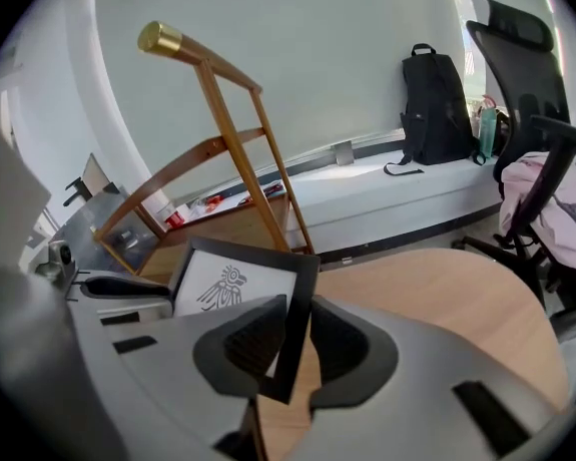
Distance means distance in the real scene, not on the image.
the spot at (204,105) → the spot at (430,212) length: 105.4 centimeters
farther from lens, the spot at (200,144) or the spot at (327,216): the spot at (327,216)
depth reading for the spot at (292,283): 12.0 centimeters
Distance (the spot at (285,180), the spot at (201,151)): 30.8 centimeters
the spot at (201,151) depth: 15.8 centimeters
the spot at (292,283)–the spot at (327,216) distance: 46.9 centimeters
